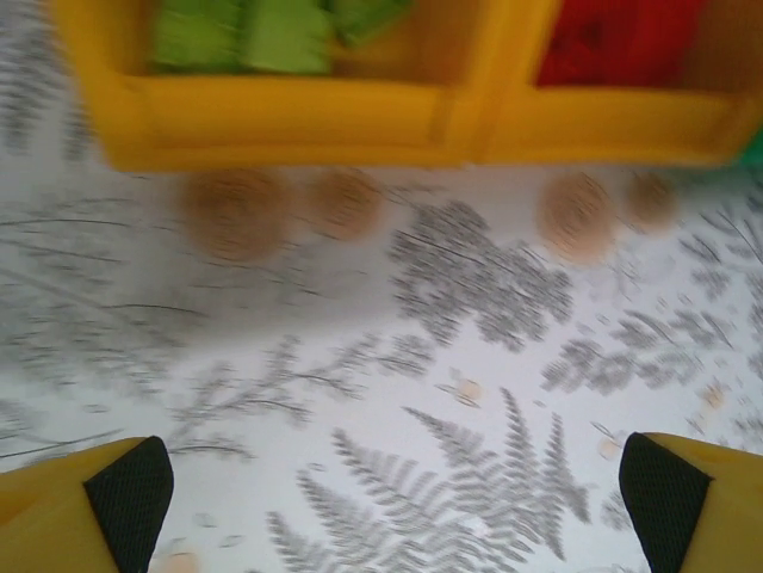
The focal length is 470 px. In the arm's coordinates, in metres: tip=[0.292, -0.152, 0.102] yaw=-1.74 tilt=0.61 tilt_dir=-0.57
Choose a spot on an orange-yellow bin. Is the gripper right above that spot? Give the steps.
Orange-yellow bin: at (441, 92)
Spot straight below the gripper: (332, 399)
Offset right in the image ≈ 0.029 m
Offset up in the image ≈ 0.100 m
Image right, in the arm's axes = (cos(yaw), sin(yaw)) = (cos(-1.74), sin(-1.74)) = (-0.168, -0.986)
Image up, in the arm's axes = (-sin(yaw), cos(yaw)) = (0.986, -0.168)
Move = offset right × image right + offset up × image up = 0.029 × (-0.168, -0.986) + 0.100 × (0.986, -0.168) = (0.094, -0.045) m
Goal = tip + move = (0.292, -0.152) + (0.094, -0.045) = (0.386, -0.197) m
Length of the move = √(0.094² + (-0.045)²) = 0.104 m
Lined up (within 0.02 m)? 0.104 ≥ 0.02, so no
